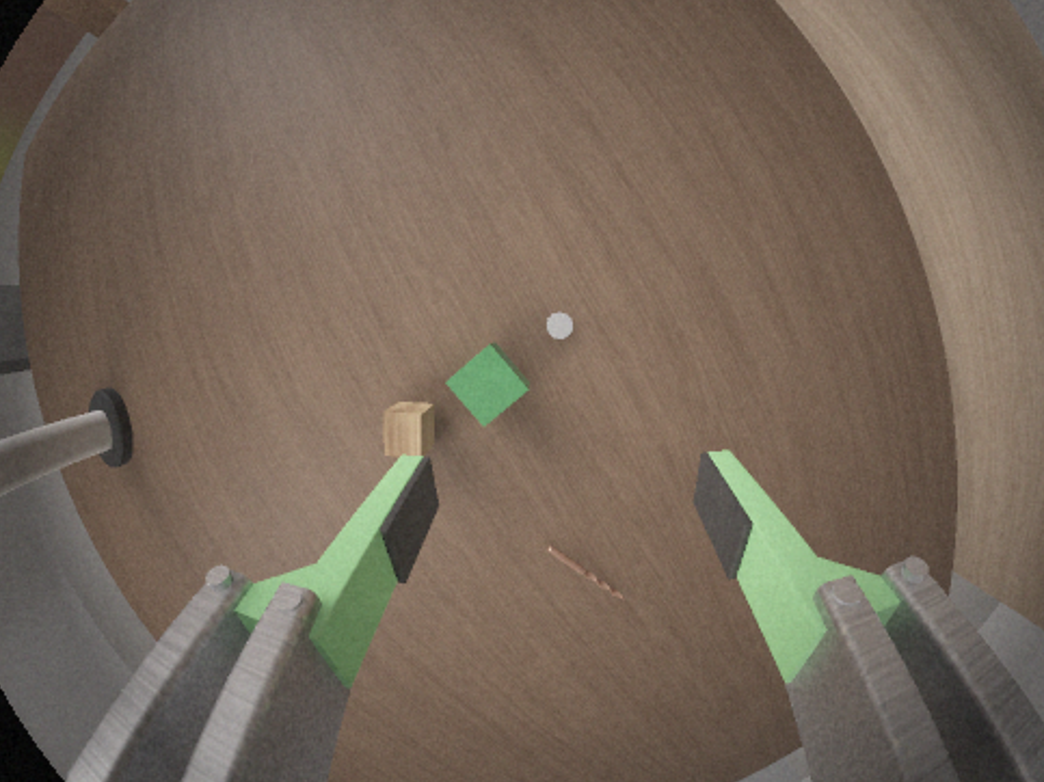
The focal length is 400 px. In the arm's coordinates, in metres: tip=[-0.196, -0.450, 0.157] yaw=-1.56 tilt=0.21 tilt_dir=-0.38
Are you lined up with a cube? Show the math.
Cube: at (489, 383)
Spot straight below the gripper: (543, 378)
Offset right in the image ≈ -0.033 m
Offset up in the image ≈ 0.002 m
Image right, in the arm's axes = (cos(yaw), sin(yaw)) = (cos(-1.56), sin(-1.56)) = (0.011, -1.000)
Image up, in the arm's axes = (-sin(yaw), cos(yaw)) = (1.000, 0.011)
Move = offset right × image right + offset up × image up = -0.033 × (0.011, -1.000) + 0.002 × (1.000, 0.011) = (0.002, 0.033) m
New position = tip + move = (-0.196, -0.450) + (0.002, 0.033) = (-0.194, -0.417) m
Length of the move = √(0.002² + 0.033²) = 0.033 m
Lined up (within 0.02 m)? 0.033 ≥ 0.02, so no
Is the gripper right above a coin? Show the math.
Coin: at (560, 325)
Spot straight below the gripper: (543, 378)
Offset right in the image ≈ 0.012 m
Offset up in the image ≈ 0.036 m
Image right, in the arm's axes = (cos(yaw), sin(yaw)) = (cos(-1.56), sin(-1.56)) = (0.011, -1.000)
Image up, in the arm's axes = (-sin(yaw), cos(yaw)) = (1.000, 0.011)
Move = offset right × image right + offset up × image up = 0.012 × (0.011, -1.000) + 0.036 × (1.000, 0.011) = (0.036, -0.012) m
New position = tip + move = (-0.196, -0.450) + (0.036, -0.012) = (-0.160, -0.462) m
Length of the move = √(0.036² + (-0.012)²) = 0.038 m
Lined up (within 0.02 m)? 0.038 ≥ 0.02, so no
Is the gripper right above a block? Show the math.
Block: at (409, 428)
Spot straight below the gripper: (543, 378)
Offset right in the image ≈ -0.085 m
Offset up in the image ≈ -0.025 m
Image right, in the arm's axes = (cos(yaw), sin(yaw)) = (cos(-1.56), sin(-1.56)) = (0.011, -1.000)
Image up, in the arm's axes = (-sin(yaw), cos(yaw)) = (1.000, 0.011)
Move = offset right × image right + offset up × image up = -0.085 × (0.011, -1.000) + (-0.025) × (1.000, 0.011) = (-0.026, 0.085) m
New position = tip + move = (-0.196, -0.450) + (-0.026, 0.085) = (-0.222, -0.365) m
Length of the move = √((-0.026)² + 0.085²) = 0.089 m
Lined up (within 0.02 m)? 0.089 ≥ 0.02, so no
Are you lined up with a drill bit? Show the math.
Drill bit: at (582, 571)
Spot straight below the gripper: (543, 378)
Offset right in the image ≈ 0.025 m
Offset up in the image ≈ -0.153 m
Image right, in the arm's axes = (cos(yaw), sin(yaw)) = (cos(-1.56), sin(-1.56)) = (0.011, -1.000)
Image up, in the arm's axes = (-sin(yaw), cos(yaw)) = (1.000, 0.011)
Move = offset right × image right + offset up × image up = 0.025 × (0.011, -1.000) + (-0.153) × (1.000, 0.011) = (-0.153, -0.027) m
New position = tip + move = (-0.196, -0.450) + (-0.153, -0.027) = (-0.349, -0.477) m
Length of the move = √((-0.153)² + (-0.027)²) = 0.155 m
Lined up (within 0.02 m)? 0.155 ≥ 0.02, so no
